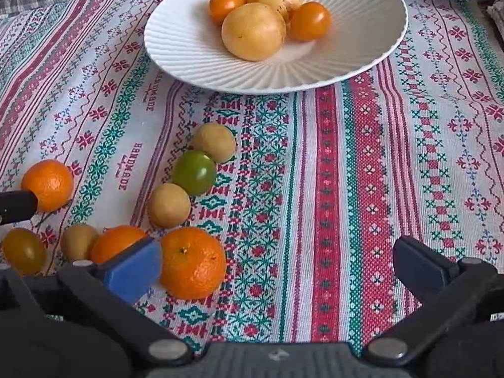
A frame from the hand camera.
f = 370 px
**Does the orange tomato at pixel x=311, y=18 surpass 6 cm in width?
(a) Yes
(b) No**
(b)

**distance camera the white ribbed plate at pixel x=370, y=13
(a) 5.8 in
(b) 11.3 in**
(b)

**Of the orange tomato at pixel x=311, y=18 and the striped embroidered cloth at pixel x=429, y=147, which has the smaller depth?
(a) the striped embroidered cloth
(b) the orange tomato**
(a)

